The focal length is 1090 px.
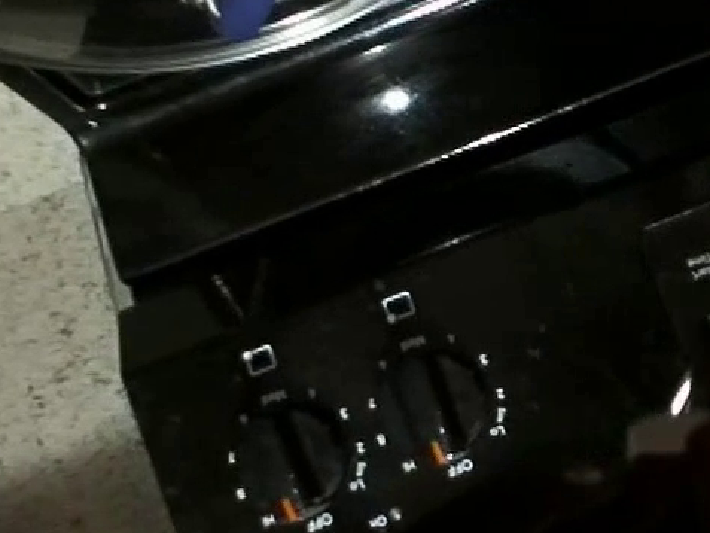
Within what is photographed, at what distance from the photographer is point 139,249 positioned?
608 mm

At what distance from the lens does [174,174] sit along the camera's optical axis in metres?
0.61

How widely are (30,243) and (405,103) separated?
0.988 feet

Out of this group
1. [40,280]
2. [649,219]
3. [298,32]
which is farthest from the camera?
[40,280]

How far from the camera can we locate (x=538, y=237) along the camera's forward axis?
0.53 m

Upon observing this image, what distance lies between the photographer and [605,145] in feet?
1.82

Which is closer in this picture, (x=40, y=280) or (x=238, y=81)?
(x=238, y=81)

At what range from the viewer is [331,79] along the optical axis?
1.982 feet

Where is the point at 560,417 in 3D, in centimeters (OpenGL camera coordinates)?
(9.6, -7.1, -50.6)

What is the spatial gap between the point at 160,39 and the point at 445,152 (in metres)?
0.15

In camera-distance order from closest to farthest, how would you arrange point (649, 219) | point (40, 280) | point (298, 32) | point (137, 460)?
point (649, 219) → point (298, 32) → point (137, 460) → point (40, 280)

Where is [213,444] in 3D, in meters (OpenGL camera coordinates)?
(-0.065, -0.085, -0.542)

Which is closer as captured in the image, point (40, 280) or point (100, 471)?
point (100, 471)

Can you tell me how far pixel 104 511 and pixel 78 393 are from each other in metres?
0.08

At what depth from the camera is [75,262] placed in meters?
0.75

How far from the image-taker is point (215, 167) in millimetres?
610

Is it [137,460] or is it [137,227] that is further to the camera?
[137,460]

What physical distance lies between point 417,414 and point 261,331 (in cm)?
9.8

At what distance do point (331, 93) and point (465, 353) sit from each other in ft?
0.56

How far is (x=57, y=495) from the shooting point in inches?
27.72

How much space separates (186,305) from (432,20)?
197 mm

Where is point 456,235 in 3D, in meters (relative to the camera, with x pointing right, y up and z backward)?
(0.053, 0.016, -0.565)

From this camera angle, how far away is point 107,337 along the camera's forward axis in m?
0.73
